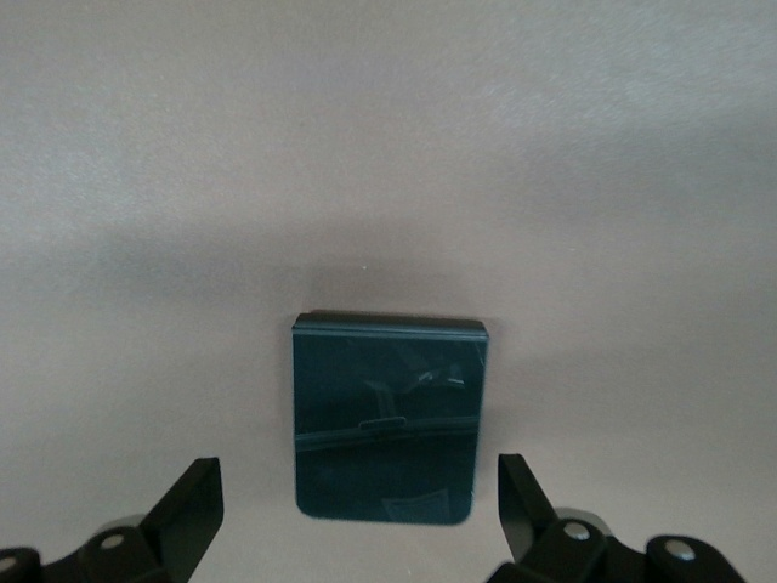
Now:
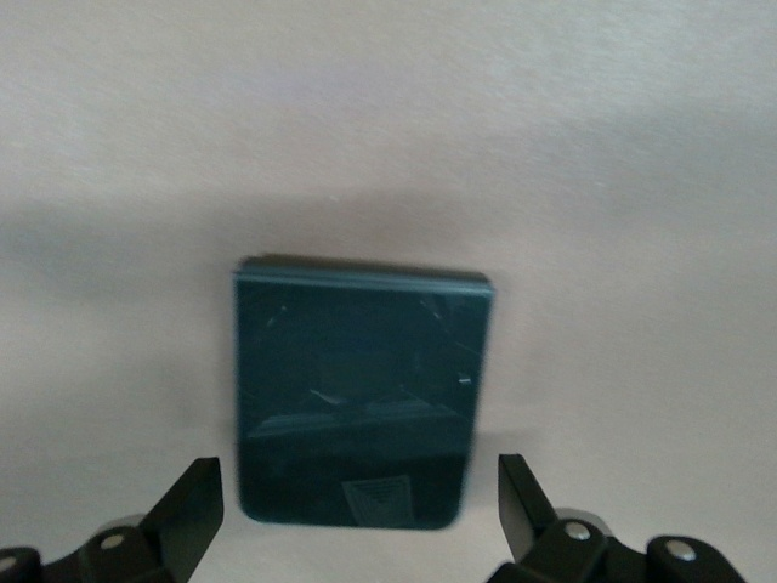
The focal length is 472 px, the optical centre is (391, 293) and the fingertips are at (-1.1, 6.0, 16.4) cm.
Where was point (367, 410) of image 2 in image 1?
[395, 428]
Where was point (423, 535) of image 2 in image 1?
[443, 528]
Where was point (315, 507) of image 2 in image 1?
[356, 506]
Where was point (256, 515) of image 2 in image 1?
[308, 511]
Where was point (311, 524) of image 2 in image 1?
[353, 519]
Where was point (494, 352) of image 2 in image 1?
[493, 367]
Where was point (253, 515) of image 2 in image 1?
[305, 511]
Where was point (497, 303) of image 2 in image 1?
[492, 344]
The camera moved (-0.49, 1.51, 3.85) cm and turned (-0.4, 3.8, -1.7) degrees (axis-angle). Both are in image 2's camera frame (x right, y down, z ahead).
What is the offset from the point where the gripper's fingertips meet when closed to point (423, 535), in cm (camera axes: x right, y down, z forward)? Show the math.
In image 1: (443, 528)
Lens distortion: small
Corrected for the turn = (443, 528) rotated by (0.4, -3.8, 1.7) degrees = (405, 524)
Shift in x = 405 - 423 = -18 px
Pixels from centre = 405 - 391 = 14 px
Depth = (focal length * move right - pixels from centre * move ahead) / shift = (472 * (-0.49) - 14 * 3.85) / (-18) = (-231.28 - 53.9) / (-18) = -285.18 / (-18) = 15.8 cm
Right of the camera = (x - centre x) * depth / focal length = (423 - 391) * 15.8 / 472 = 1.1 cm
Down from the camera = (y - centre y) * depth / focal length = (535 - 293) * 15.8 / 472 = 8.1 cm
Offset = (right, down, depth) - fingertips = (1.1, 8.1, 15.8) - (-1.1, 6.0, 16.4) = (2.2, 2.1, -0.6) cm
Between the fingers? no
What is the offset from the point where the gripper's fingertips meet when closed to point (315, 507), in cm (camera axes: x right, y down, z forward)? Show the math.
In image 1: (356, 506)
Lens distortion: small
Corrected for the turn = (356, 506) rotated by (0.4, -3.8, 1.7) degrees = (318, 502)
Shift in y = 502 - 507 = -5 px, too small to triangulate
Depth: about 14.5 cm
Right of the camera = (x - centre x) * depth / focal length = (315 - 391) * 14.5 / 472 = -2.3 cm
Down from the camera = (y - centre y) * depth / focal length = (507 - 293) * 14.5 / 472 = 6.6 cm
Offset = (right, down, depth) - fingertips = (-2.3, 6.6, 14.5) - (-1.1, 6.0, 16.4) = (-1.2, 0.6, -1.9) cm
Between the fingers? yes
